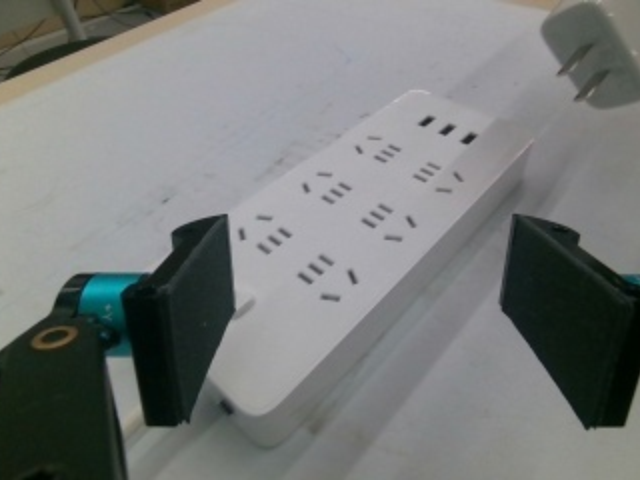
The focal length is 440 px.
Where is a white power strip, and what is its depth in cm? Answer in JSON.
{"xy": [347, 235], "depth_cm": 19.7}
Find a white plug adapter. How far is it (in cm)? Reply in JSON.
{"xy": [615, 45], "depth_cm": 18.4}
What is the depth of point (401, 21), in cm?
44.7
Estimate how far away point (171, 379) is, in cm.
7.6
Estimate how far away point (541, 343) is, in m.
0.094
